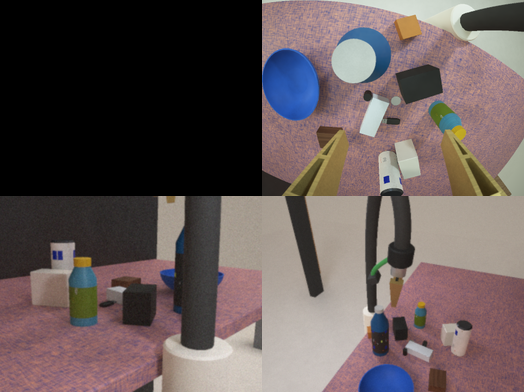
- How far away from the viewer does the plug at (390, 121) sit? In mm, please. Answer in JSON.
- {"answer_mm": 322}
- Is the bottle at (361, 56) nearer to the camera than the cap at (367, 95), or the other way round? Answer in JSON.
- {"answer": "bottle"}
- In the actual world, the box at (419, 82) is how far from the plug at (390, 121)? In mm, please. Answer in JSON.
- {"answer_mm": 127}
- Identify the one closer to the camera: the box at (419, 82) or the coin at (395, 100). Answer in JSON.
- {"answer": "box"}
- what is distance of the block at (374, 114) to the camera
In mm, please. Answer in JSON.
- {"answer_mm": 291}
- does the point at (516, 104) sit closer to the lens than the point at (316, 27) does
Answer in JSON.
- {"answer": false}
- Where along the depth axis is the point at (404, 66), counting from the camera? In mm, please. Answer in JSON.
- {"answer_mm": 287}
